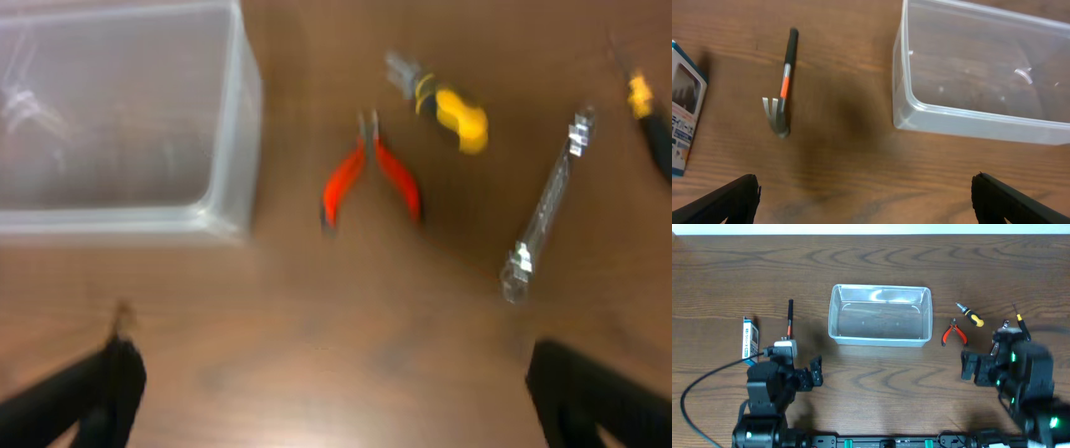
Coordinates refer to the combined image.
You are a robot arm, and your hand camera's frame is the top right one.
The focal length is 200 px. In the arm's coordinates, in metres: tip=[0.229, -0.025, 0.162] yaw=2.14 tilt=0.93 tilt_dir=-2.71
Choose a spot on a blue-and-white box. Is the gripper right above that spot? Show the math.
Blue-and-white box: pixel (681, 125)
Spot straight below the gripper: (844, 200)
Error right in the image ≈ -0.193 m
Error up in the image ≈ 0.075 m
Image right, in the arm's axes = (cos(yaw), sin(yaw)) = (cos(2.14), sin(2.14)) = (-0.539, 0.842)
Image up, in the arm's axes = (-sin(yaw), cos(yaw)) = (-0.842, -0.539)
Move = error right × image right + error up × image up = -0.193 × (-0.539, 0.842) + 0.075 × (-0.842, -0.539) = (0.041, -0.203) m
Target = tip + move = (0.229, -0.025) + (0.041, -0.203) = (0.270, -0.228) m
Length of the move = √(0.041² + (-0.203)²) = 0.207 m
Lined up (within 0.02 m)? 0.207 ≥ 0.02, so no
